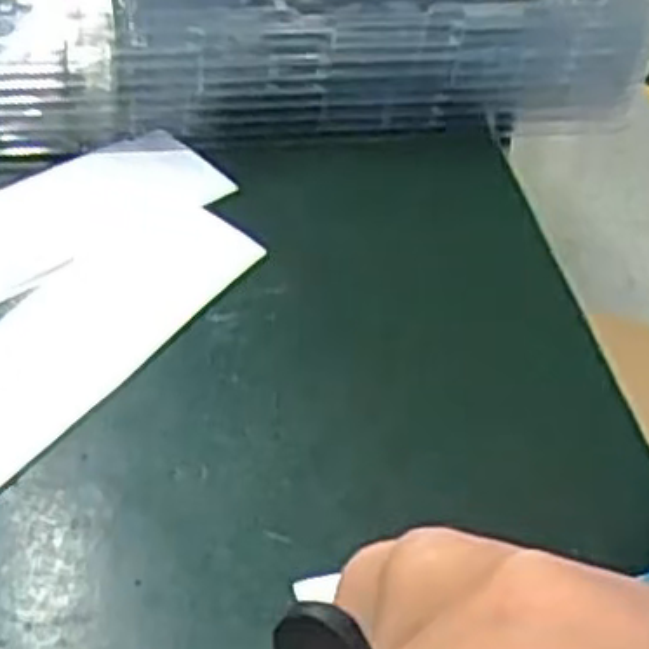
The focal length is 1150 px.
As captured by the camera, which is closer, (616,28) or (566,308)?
(566,308)

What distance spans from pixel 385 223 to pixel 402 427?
4.08 inches

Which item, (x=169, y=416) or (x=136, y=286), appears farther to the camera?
(x=136, y=286)

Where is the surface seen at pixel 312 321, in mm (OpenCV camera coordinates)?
(-5, -1, 396)

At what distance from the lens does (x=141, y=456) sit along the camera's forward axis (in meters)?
0.341

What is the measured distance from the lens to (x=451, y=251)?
438 mm

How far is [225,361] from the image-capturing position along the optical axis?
37.3 cm

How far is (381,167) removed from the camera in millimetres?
455

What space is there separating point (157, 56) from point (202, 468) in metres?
0.172

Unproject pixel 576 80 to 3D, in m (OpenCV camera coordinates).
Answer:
(0.098, -0.096, 0.472)

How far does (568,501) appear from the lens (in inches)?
13.85

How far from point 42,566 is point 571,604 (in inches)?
7.66

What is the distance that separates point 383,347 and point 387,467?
5.3cm

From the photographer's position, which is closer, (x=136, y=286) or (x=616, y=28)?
(x=136, y=286)

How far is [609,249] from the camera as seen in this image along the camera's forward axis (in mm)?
1513

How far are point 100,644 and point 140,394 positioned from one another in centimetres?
8.7

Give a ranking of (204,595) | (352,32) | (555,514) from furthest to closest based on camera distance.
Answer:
(352,32) → (555,514) → (204,595)

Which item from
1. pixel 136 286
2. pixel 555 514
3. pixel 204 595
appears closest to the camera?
pixel 204 595

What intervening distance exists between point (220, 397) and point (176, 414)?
1.6 cm

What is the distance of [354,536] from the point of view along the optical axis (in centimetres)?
33.3

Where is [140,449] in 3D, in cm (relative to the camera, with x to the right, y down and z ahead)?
(-5.5, 3.8, 34.2)

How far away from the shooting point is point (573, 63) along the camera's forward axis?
0.466m

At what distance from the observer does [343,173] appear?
450 mm
